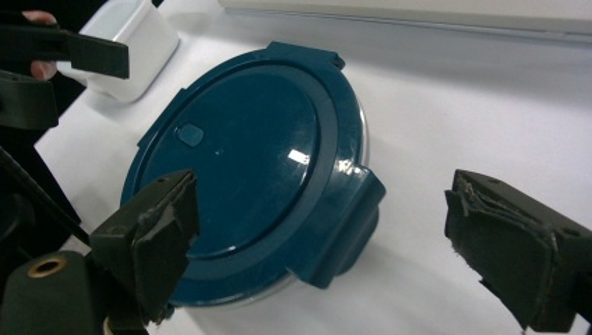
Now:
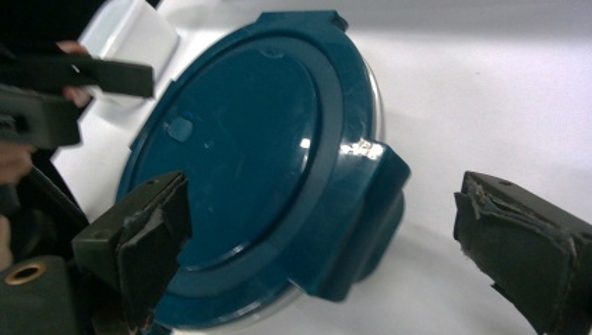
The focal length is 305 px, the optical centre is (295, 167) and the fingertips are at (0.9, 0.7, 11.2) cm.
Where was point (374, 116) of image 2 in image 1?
[362, 146]
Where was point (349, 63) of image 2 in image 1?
[345, 100]
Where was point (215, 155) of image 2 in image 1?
[225, 162]
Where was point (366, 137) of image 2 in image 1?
[354, 162]
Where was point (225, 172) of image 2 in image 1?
[233, 178]
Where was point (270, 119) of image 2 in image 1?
[275, 137]
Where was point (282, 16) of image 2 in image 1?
[290, 48]
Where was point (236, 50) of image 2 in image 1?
[246, 71]
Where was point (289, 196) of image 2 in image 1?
[288, 203]
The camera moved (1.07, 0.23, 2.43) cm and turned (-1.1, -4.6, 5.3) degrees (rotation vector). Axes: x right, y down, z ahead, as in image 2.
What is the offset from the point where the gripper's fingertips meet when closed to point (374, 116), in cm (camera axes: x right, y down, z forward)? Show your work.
Match in image 1: (362, 146)
Lens distortion: small
Corrected for the turn = (362, 146) rotated by (1.1, 4.6, -5.3) degrees = (386, 132)
Disparity in y = 132 - 116 = 16 px
Pixels from centre = 132 - 167 = -35 px
Depth = (focal length * move down - pixels from centre * move ahead) / disparity = (305 * 0.23 - (-35) * 2.43) / 16 = (70.15 - (-85.05)) / 16 = 155.2 / 16 = 9.7 cm
Right of the camera = (x - centre x) * depth / focal length = (374 - 295) * 9.7 / 305 = 2.5 cm
Down from the camera = (y - centre y) * depth / focal length = (116 - 167) * 9.7 / 305 = -1.6 cm
From the fingertips = (right, down, depth) - fingertips = (2.5, -1.6, 9.7) - (0.9, 0.7, 11.2) = (1.6, -2.3, -1.5) cm
Would closing now pinch that exact spot? no
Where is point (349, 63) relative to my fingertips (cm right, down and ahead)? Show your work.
Match in image 1: (345, 100)
Lens distortion: small
Corrected for the turn = (345, 100) rotated by (1.1, 4.6, -5.3) degrees = (364, 87)
Disparity in y = 87 - 63 = 24 px
Pixels from centre = 87 - 167 = -80 px
Depth = (focal length * move down - pixels from centre * move ahead) / disparity = (305 * 0.23 - (-80) * 2.43) / 24 = (70.15 - (-194.4)) / 24 = 264.55 / 24 = 11.0 cm
Right of the camera = (x - centre x) * depth / focal length = (349 - 295) * 11.0 / 305 = 1.9 cm
Down from the camera = (y - centre y) * depth / focal length = (63 - 167) * 11.0 / 305 = -3.8 cm
From the fingertips = (right, down, depth) - fingertips = (1.9, -3.8, 11.0) - (0.9, 0.7, 11.2) = (1.0, -4.5, -0.2) cm
Would closing now pinch that exact spot? no
